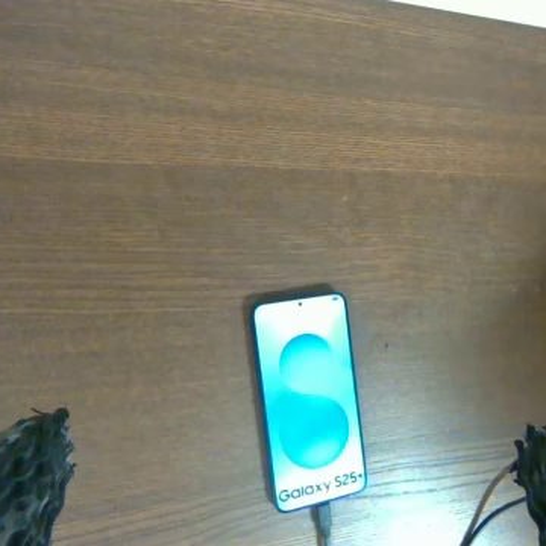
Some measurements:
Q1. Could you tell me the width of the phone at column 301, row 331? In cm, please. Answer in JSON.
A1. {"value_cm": 7.4}

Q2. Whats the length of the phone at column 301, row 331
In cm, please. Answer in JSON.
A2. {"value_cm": 15.5}

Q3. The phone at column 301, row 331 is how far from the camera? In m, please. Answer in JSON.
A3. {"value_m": 0.372}

